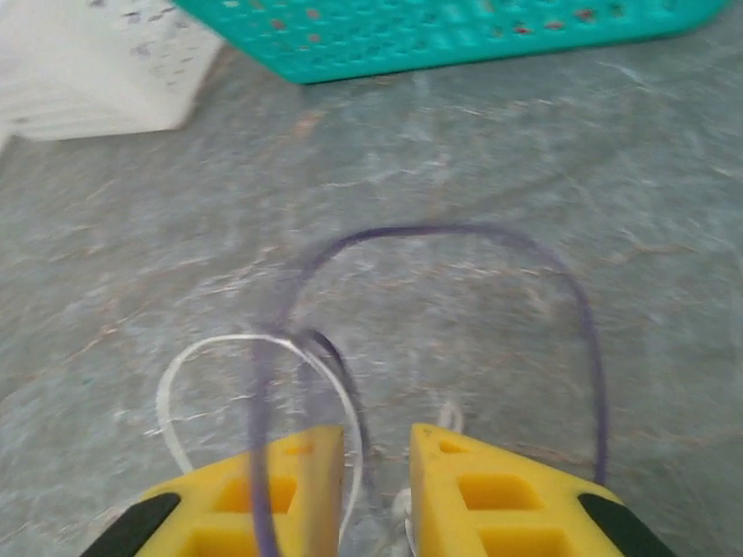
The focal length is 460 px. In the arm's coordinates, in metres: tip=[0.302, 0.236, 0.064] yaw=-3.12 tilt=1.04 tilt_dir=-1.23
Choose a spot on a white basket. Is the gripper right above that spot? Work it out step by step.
White basket: pixel (91, 66)
Going straight down, the gripper lands at: (456, 466)
Offset right in the picture: about -0.148 m
Offset up in the picture: about 0.186 m
Picture right, in the arm's axes = (cos(yaw), sin(yaw)) = (cos(-3.12), sin(-3.12)) = (-1.000, -0.022)
Picture up, in the arm's axes = (-sin(yaw), cos(yaw)) = (0.022, -1.000)
Move = offset right * picture right + offset up * picture up = -0.148 * (-1.000, -0.022) + 0.186 * (0.022, -1.000) = (0.152, -0.183) m
Target = tip + move = (0.302, 0.236) + (0.152, -0.183) = (0.454, 0.053) m
Length of the move = sqrt(0.152^2 + (-0.183)^2) = 0.238 m
Lined up (within 0.02 m)? 0.238 >= 0.02, so no
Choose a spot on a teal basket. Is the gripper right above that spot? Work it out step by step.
Teal basket: pixel (314, 41)
Going straight down, the gripper lands at: (456, 466)
Offset right in the picture: about -0.033 m
Offset up in the picture: about 0.166 m
Picture right, in the arm's axes = (cos(yaw), sin(yaw)) = (cos(-3.12), sin(-3.12)) = (-1.000, -0.022)
Picture up, in the arm's axes = (-sin(yaw), cos(yaw)) = (0.022, -1.000)
Move = offset right * picture right + offset up * picture up = -0.033 * (-1.000, -0.022) + 0.166 * (0.022, -1.000) = (0.037, -0.165) m
Target = tip + move = (0.302, 0.236) + (0.037, -0.165) = (0.339, 0.071) m
Length of the move = sqrt(0.037^2 + (-0.165)^2) = 0.169 m
Lined up (within 0.02 m)? 0.169 >= 0.02, so no
